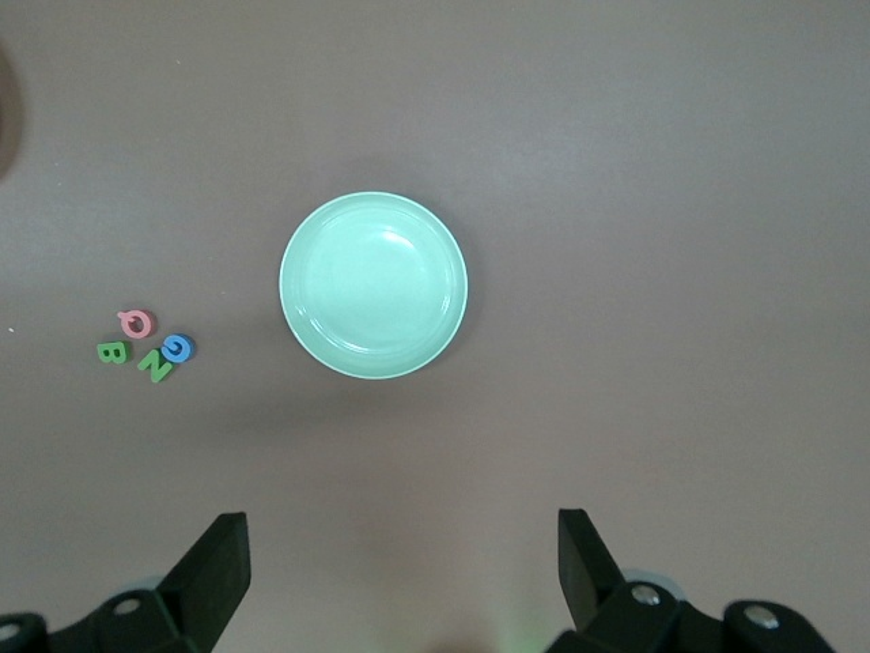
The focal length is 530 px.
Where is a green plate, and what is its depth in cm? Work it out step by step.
Location: (373, 279)
Edges: (307, 219), (439, 351)
Span in the image = sqrt((439 - 307)**2 + (351 - 219)**2) = 187 px
Physical span ~ 19.7 cm
Distance from the camera = focal length * physical span / span in the image = 530 * 19.7 / 187 = 55.8 cm
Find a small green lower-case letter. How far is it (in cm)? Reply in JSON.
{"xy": [155, 361], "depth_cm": 59.1}
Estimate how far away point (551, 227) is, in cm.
56.8
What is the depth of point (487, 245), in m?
0.57
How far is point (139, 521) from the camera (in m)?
0.64
